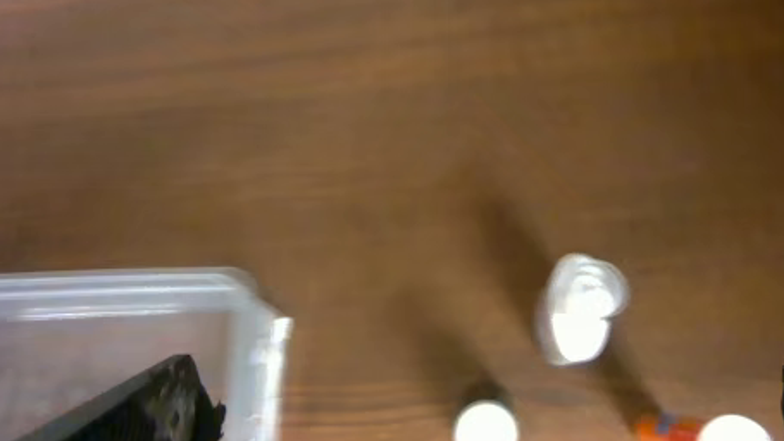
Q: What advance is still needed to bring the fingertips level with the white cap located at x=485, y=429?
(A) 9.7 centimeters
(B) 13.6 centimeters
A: (B)
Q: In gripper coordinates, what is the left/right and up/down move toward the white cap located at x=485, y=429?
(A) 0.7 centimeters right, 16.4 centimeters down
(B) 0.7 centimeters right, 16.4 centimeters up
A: (A)
